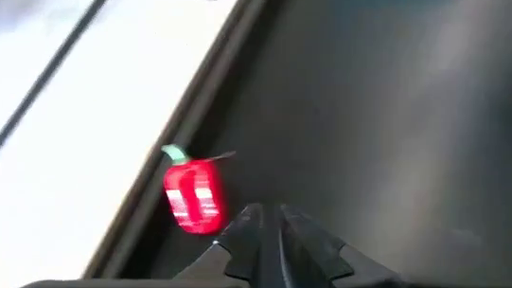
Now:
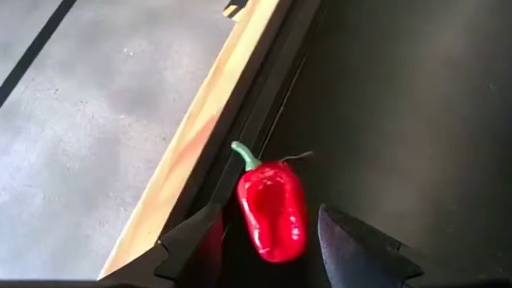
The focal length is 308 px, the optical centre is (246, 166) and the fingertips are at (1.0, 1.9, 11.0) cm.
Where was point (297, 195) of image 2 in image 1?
[217, 183]
